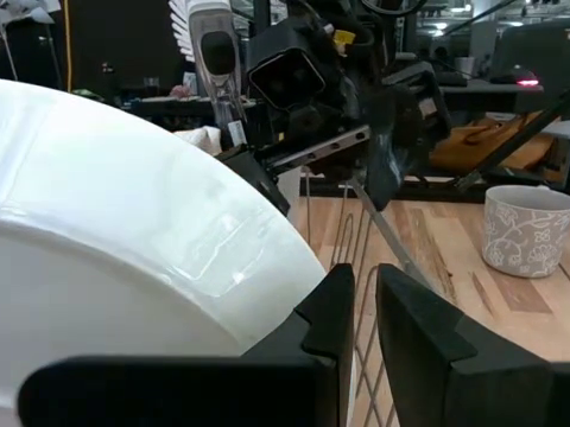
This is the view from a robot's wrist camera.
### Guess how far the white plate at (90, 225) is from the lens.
The white plate at (90, 225) sits about 10.7 centimetres away.

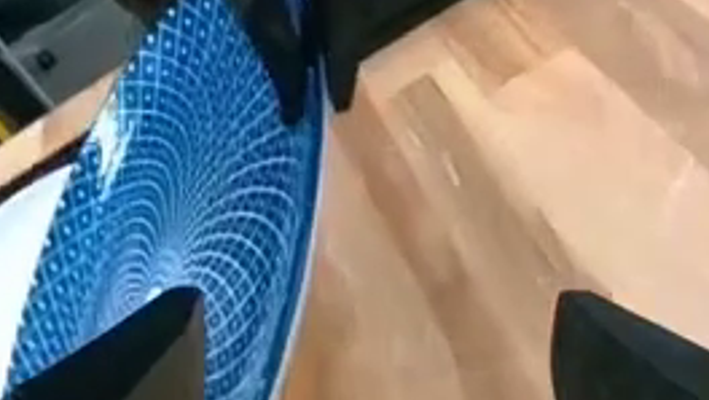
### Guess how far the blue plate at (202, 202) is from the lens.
The blue plate at (202, 202) sits about 26.0 centimetres away.

